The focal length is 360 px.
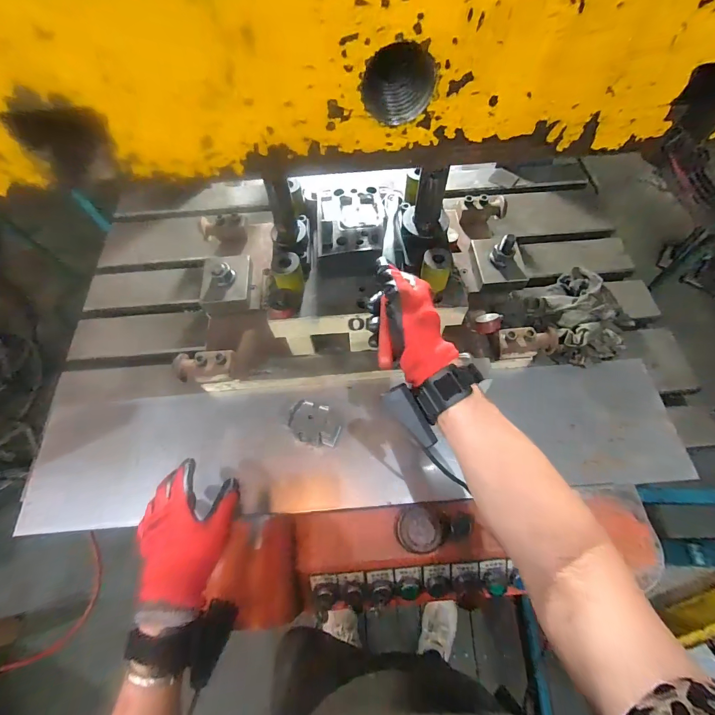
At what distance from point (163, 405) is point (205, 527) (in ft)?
0.87

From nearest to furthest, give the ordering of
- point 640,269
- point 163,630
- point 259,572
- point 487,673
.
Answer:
point 163,630
point 259,572
point 487,673
point 640,269

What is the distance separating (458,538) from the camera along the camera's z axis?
1.649ft

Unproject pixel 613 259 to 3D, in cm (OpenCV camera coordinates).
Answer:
(50.4, -19.3, 70.9)

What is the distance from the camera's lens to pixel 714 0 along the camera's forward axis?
13.4 centimetres

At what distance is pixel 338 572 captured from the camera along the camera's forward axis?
0.51 metres

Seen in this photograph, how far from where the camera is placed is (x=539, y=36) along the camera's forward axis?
14.1 cm

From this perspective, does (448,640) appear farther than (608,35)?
Yes

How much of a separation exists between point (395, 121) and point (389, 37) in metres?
0.03

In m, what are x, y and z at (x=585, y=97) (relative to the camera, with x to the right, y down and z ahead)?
(0.103, -0.118, 0.163)

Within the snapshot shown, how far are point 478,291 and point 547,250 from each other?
0.27m

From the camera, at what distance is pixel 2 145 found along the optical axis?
0.536 ft

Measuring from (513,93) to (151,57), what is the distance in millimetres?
152

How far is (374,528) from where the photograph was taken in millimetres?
515

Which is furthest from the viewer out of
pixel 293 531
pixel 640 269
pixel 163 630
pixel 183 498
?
pixel 640 269

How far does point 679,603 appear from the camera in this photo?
699mm

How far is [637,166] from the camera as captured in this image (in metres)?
1.65

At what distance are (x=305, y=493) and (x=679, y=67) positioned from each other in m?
0.54

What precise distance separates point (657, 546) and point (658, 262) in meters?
1.88

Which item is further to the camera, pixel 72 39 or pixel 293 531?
pixel 293 531

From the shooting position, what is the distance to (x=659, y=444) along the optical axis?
546 mm

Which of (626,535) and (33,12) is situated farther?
(626,535)

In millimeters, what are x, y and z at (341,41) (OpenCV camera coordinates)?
(-6, -122, 139)
